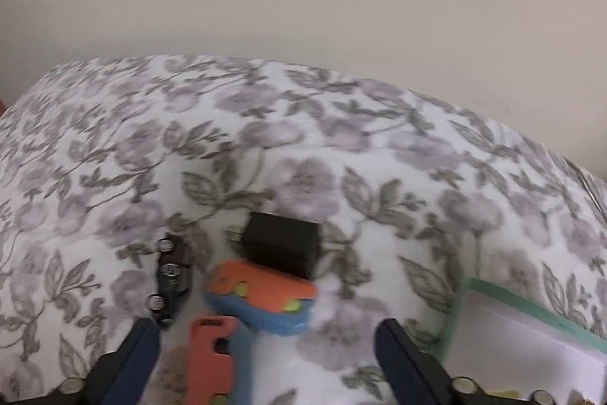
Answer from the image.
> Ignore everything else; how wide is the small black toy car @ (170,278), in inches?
1.0
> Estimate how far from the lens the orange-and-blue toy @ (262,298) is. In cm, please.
20.6
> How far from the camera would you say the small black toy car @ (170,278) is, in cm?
21.1
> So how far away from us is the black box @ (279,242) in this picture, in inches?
8.0
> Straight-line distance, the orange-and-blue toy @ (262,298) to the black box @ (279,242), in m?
0.039
